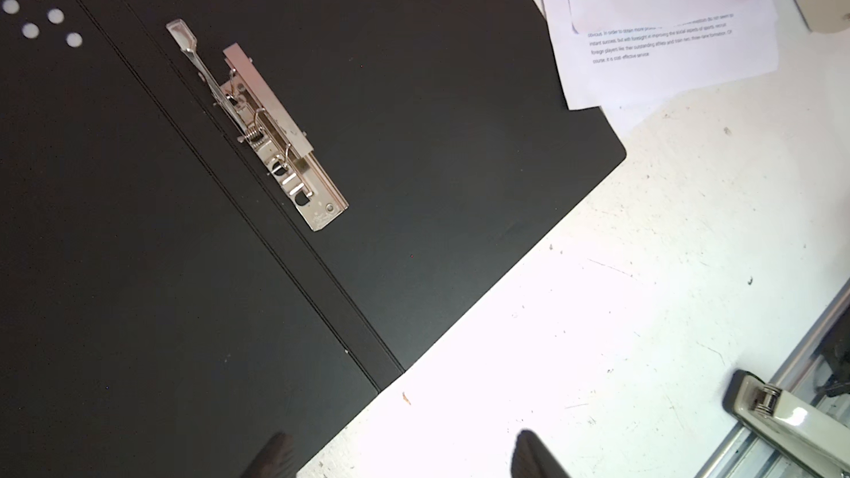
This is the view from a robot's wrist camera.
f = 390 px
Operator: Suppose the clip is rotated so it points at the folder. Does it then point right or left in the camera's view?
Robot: left
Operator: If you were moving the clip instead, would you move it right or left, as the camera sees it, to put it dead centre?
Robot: right
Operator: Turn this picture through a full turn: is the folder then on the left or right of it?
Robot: left
